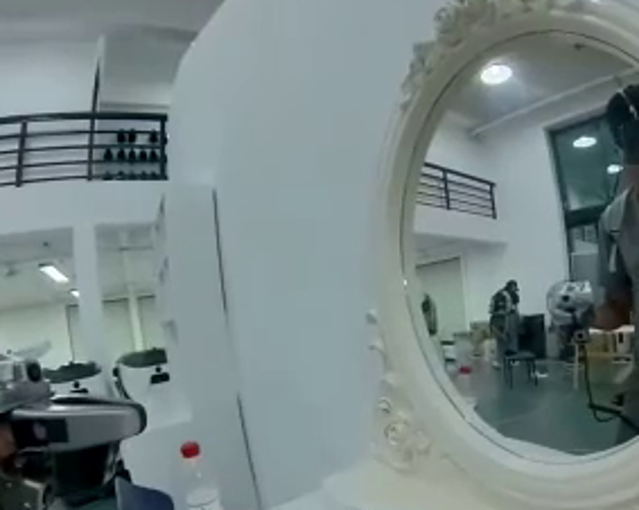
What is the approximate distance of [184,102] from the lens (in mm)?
2813

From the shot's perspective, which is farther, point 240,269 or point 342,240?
point 240,269

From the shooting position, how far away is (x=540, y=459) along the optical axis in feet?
1.11

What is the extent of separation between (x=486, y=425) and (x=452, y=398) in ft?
0.23

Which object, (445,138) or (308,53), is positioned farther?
(308,53)

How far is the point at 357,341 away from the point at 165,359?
2481 millimetres

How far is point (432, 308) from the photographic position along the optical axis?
557 mm

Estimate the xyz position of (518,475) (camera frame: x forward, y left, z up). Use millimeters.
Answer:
(334, -259, -276)

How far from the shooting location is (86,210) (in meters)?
3.35

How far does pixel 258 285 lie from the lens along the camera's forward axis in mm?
1266

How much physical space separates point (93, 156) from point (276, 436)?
13.249 ft

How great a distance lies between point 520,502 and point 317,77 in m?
0.95

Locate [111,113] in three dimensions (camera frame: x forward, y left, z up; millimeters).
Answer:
(3989, 2489, 1797)

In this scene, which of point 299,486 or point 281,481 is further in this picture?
point 281,481

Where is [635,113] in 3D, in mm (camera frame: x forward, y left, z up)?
(290, -331, 182)

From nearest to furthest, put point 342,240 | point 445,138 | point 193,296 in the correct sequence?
point 445,138 < point 342,240 < point 193,296

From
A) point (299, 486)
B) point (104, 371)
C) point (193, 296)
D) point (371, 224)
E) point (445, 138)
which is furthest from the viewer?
point (104, 371)

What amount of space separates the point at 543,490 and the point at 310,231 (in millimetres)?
734

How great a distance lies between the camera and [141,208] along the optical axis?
3576 millimetres

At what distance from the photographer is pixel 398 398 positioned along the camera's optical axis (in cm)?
55.5

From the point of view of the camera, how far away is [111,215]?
11.286 ft

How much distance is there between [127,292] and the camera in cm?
398.7

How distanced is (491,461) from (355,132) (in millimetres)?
645
